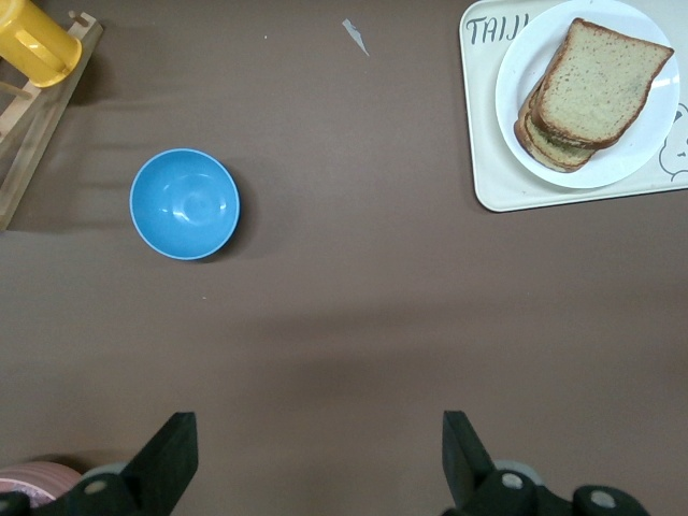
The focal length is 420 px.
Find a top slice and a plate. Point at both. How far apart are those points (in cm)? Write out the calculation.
Top slice: at (600, 74), depth ≈ 47.5 cm
Plate: at (531, 51), depth ≈ 53.3 cm
Offset across the image ≈ 7.8 cm
Depth offset = 53.3 - 47.5 = 5.8 cm
Distance = sqrt(offset across the image^2 + depth offset^2) = sqrt(7.8^2 + 5.8^2) = 9.7 cm
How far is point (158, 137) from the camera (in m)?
0.548
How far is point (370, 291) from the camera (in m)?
0.563
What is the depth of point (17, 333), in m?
0.578
